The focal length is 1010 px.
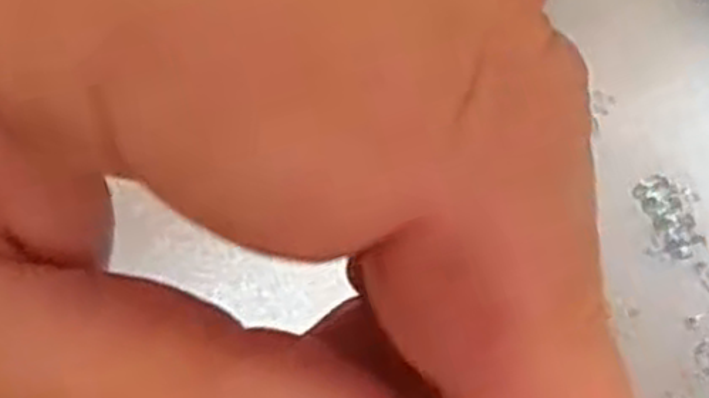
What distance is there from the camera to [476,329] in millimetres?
74

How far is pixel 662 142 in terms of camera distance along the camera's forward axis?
19.9 cm

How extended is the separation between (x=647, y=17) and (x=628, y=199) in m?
0.041

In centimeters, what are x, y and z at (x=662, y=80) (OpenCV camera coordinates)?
(6.4, -2.4, 20.3)

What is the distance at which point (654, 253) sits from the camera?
19.1 centimetres

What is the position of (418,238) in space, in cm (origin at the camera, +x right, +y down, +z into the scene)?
(0.4, 0.3, 7.0)

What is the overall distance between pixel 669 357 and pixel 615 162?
39 mm

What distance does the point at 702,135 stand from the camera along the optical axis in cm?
20.0

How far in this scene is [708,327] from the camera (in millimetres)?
187

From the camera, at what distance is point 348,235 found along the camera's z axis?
0.235 feet

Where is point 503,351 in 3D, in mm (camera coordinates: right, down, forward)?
(11, 11, 74)

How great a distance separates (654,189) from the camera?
19.2 cm

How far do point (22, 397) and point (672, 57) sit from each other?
0.524 ft

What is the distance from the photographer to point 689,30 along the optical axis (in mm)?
206

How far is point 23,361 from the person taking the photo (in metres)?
0.082

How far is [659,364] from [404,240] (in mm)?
131

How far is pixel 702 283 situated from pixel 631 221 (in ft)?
0.059
